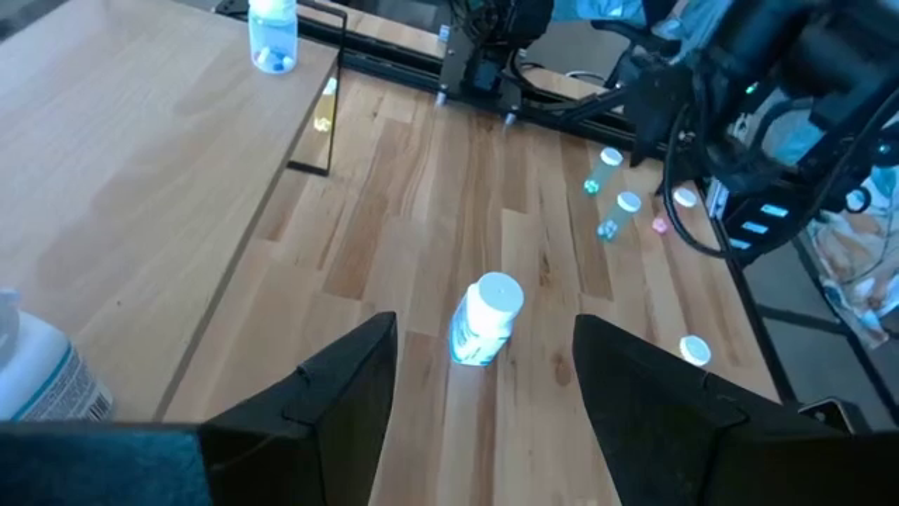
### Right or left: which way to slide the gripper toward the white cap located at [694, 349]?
right

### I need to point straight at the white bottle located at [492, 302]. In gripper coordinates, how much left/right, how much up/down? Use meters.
0.020 to the right / 0.099 down

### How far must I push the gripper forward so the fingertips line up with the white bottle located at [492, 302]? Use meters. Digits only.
0.225

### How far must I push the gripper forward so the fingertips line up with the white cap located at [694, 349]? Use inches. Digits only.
10.3

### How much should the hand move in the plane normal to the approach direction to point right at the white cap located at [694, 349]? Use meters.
0.208 to the right / 0.163 down

